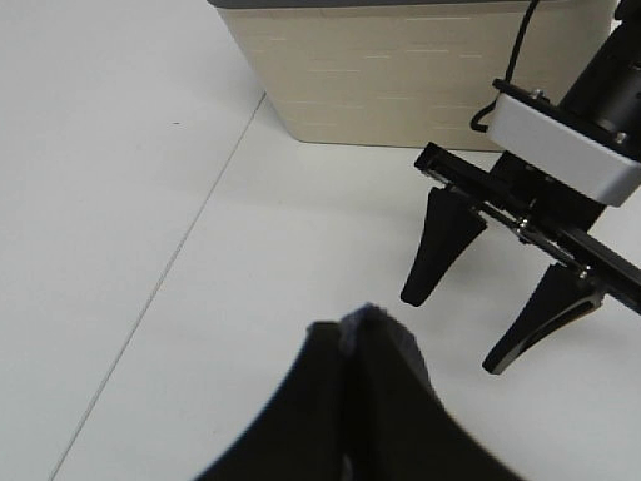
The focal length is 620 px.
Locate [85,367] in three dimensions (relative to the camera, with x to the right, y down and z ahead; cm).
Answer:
(-22.0, 11.9, 60.3)

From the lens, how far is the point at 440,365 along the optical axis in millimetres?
508

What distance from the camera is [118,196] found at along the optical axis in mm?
717

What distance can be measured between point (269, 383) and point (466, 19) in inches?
13.40

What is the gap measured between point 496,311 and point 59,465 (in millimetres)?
396

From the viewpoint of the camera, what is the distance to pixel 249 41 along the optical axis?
0.556 m

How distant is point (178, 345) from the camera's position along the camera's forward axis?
23.14 inches

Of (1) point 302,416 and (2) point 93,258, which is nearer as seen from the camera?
(1) point 302,416

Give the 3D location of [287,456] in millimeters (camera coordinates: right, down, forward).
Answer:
(-4, 25, 75)

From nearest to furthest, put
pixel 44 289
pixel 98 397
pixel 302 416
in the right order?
pixel 302 416 → pixel 98 397 → pixel 44 289

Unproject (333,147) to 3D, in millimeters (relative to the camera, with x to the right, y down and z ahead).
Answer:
(14, -102, 669)

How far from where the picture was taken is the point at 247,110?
0.737m

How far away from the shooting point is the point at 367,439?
8.8 centimetres

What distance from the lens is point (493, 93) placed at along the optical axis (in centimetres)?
53.1

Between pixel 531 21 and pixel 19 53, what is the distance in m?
0.793

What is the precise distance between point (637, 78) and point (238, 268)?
1.306ft

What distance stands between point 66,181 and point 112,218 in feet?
0.331

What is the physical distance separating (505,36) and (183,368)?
39.6 centimetres

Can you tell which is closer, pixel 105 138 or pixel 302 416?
pixel 302 416

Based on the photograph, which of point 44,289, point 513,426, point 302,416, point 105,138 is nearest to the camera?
point 302,416

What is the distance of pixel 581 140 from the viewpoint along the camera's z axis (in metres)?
0.330

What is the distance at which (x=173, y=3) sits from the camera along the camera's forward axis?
907 mm

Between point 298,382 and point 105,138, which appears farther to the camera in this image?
point 105,138
